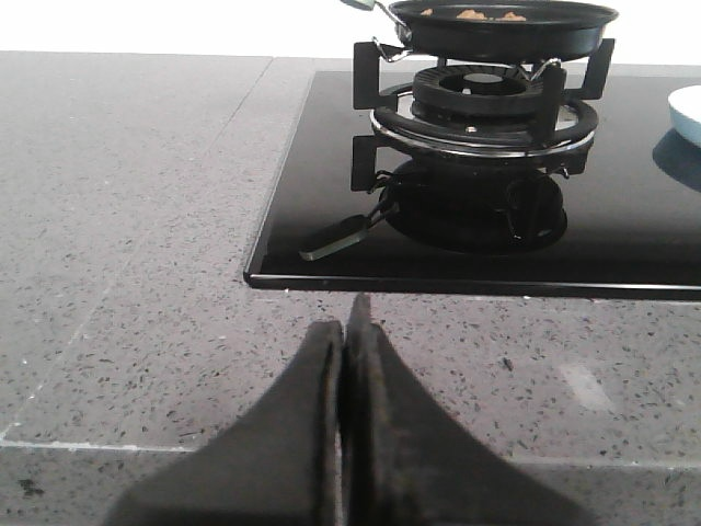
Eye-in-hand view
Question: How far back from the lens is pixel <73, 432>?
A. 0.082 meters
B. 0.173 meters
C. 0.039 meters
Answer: B.

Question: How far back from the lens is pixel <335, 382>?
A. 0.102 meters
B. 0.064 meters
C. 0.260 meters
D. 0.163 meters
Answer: A.

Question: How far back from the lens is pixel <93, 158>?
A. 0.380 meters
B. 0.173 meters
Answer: A.

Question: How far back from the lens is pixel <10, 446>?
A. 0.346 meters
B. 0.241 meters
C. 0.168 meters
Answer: C.

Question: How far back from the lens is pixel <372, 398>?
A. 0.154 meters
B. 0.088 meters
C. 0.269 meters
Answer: B.

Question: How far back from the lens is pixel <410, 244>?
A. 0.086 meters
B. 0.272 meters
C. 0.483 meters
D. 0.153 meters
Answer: B.

